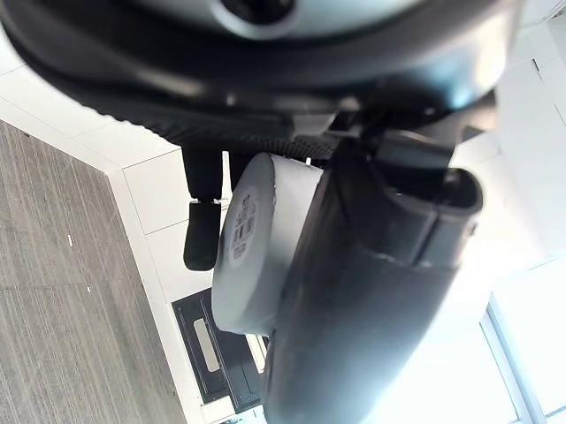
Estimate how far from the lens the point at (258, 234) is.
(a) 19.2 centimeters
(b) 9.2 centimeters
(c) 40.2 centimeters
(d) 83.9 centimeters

b

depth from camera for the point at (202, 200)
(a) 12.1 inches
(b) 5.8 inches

b

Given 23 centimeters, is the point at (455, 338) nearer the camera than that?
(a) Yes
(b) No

a

